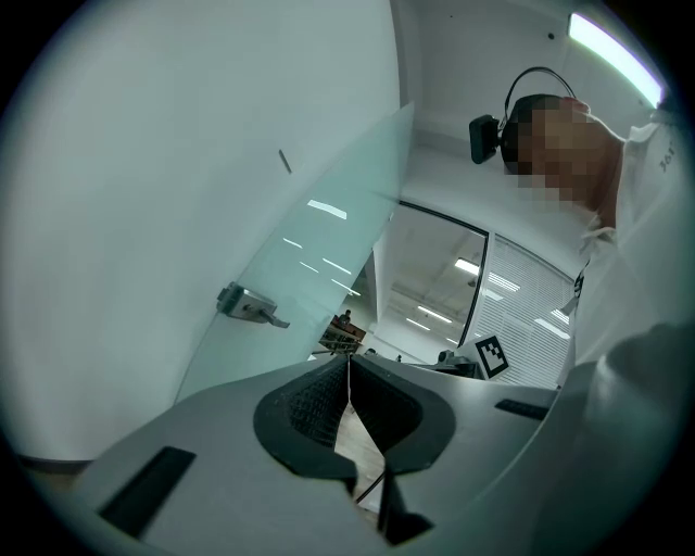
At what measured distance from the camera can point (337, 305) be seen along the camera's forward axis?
1.155 m

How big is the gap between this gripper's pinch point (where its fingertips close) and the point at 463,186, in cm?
200.0

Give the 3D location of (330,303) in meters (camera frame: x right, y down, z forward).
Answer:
(-0.102, 0.166, 1.006)

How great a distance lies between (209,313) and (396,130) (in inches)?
46.56

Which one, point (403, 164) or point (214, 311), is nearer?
point (214, 311)

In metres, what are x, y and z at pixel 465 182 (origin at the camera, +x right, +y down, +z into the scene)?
(1.251, -0.997, 1.376)

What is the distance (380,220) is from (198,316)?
3.901 feet

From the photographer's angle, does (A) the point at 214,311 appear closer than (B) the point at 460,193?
Yes

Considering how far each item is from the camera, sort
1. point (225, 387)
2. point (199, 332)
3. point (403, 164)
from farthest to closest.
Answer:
point (403, 164) > point (199, 332) > point (225, 387)

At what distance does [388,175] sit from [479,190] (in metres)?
1.220

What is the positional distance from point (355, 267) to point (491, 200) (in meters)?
1.565

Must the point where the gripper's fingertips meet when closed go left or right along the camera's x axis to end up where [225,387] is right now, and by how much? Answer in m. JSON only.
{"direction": "left", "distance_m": 0.067}

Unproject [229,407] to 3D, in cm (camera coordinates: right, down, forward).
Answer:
(-4.8, 5.3, 4.7)

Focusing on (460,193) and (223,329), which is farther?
(460,193)

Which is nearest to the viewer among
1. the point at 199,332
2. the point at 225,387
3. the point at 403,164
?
the point at 225,387

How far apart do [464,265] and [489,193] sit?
1.426 metres

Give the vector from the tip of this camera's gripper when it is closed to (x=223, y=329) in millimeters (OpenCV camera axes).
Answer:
(-305, 73, 220)

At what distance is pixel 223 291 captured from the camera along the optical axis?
30.4 centimetres

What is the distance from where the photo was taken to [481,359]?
0.567 ft

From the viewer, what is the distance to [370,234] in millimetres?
1101

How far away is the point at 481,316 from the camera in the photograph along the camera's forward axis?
92.3cm

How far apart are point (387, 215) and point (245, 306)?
126.3 centimetres

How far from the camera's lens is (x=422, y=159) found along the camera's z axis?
5.246 feet

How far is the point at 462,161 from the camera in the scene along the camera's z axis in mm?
1493

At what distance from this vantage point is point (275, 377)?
0.243 feet

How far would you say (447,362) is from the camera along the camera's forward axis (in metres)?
0.217

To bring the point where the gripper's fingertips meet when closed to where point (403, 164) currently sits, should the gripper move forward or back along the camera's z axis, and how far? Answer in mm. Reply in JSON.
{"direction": "forward", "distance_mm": 1005}
